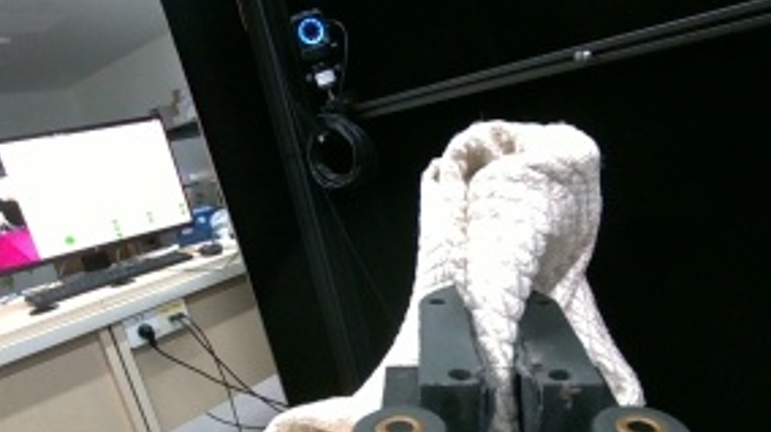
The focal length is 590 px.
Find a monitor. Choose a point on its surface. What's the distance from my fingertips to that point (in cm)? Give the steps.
Where the fingertips would meet: pixel (485, 333), depth ~ 11.4 cm
Monitor: pixel (63, 191), depth ~ 168.8 cm
Ahead = object depth - fingertip depth = 168.8 - 11.4 = 157.4 cm
Right of the fingertips ~ -108.2 cm
Down from the fingertips ~ -30.3 cm
Total distance = sqrt(ahead**2 + right**2 + down**2) = sqrt(157.4**2 + (-108.2)**2 + (-30.3)**2) = 193.4 cm
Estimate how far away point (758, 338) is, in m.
1.00
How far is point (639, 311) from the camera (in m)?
1.11
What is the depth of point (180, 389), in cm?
164.1
